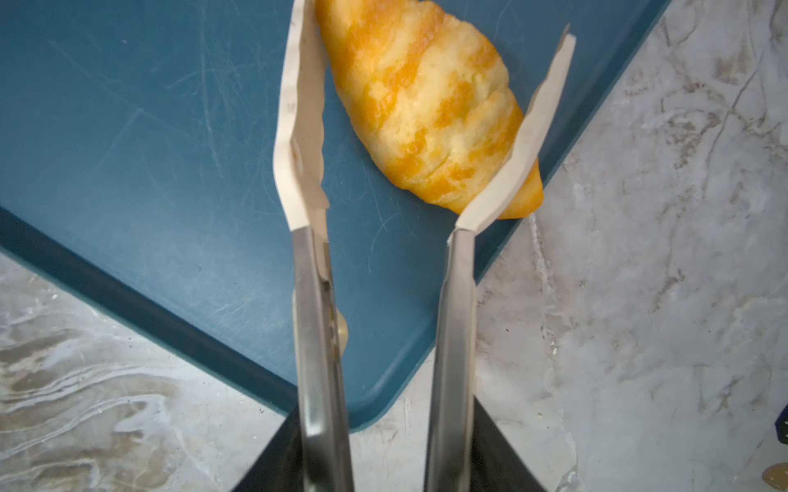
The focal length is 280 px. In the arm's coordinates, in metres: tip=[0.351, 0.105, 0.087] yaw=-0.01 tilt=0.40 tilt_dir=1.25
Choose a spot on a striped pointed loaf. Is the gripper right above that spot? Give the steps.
Striped pointed loaf: pixel (426, 98)
Going straight down, the gripper lands at: (369, 326)
Gap right in the image ≈ 0.019 m
Gap up in the image ≈ 0.101 m
Image right, in the arm's axes = (cos(yaw), sin(yaw)) = (cos(-0.01), sin(-0.01)) = (1.000, -0.010)
Image up, in the arm's axes = (-sin(yaw), cos(yaw)) = (0.010, 1.000)
Move = gap right · image right + gap up · image up = 0.019 · (1.000, -0.010) + 0.101 · (0.010, 1.000) = (0.020, 0.101) m
New position = tip + move = (0.351, 0.105) + (0.020, 0.101) = (0.371, 0.206) m
Distance to move = √(0.020² + 0.101²) = 0.103 m
Lined up (within 0.02 m)? 0.103 ≥ 0.02, so no
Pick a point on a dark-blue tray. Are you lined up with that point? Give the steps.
Dark-blue tray: pixel (149, 149)
Going straight down, the gripper lands at: (369, 326)
Gap right in the image ≈ -0.107 m
Gap up in the image ≈ 0.090 m
Image right, in the arm's axes = (cos(yaw), sin(yaw)) = (cos(-0.01), sin(-0.01)) = (1.000, -0.010)
Image up, in the arm's axes = (-sin(yaw), cos(yaw)) = (0.010, 1.000)
Move = gap right · image right + gap up · image up = -0.107 · (1.000, -0.010) + 0.090 · (0.010, 1.000) = (-0.106, 0.091) m
New position = tip + move = (0.351, 0.105) + (-0.106, 0.091) = (0.245, 0.196) m
Distance to move = √((-0.106)² + 0.091²) = 0.140 m
Lined up (within 0.02 m)? 0.140 ≥ 0.02, so no
